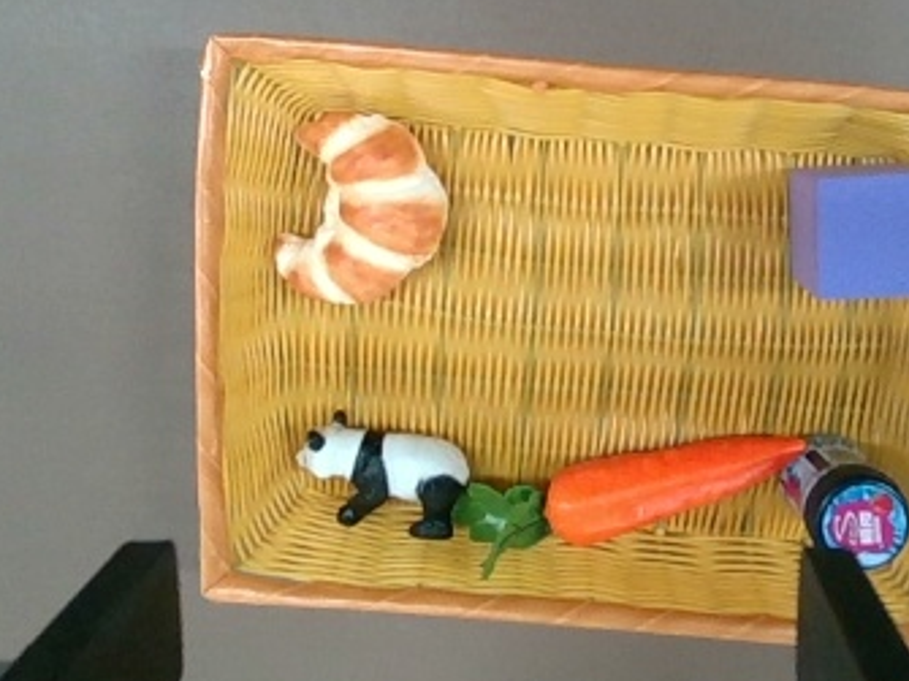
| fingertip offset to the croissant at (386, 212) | left: 0.072 metres, up: 0.031 metres, forward: 0.357 metres |
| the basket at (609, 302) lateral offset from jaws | right: 0.040 metres |
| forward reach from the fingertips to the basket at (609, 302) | 0.409 metres |
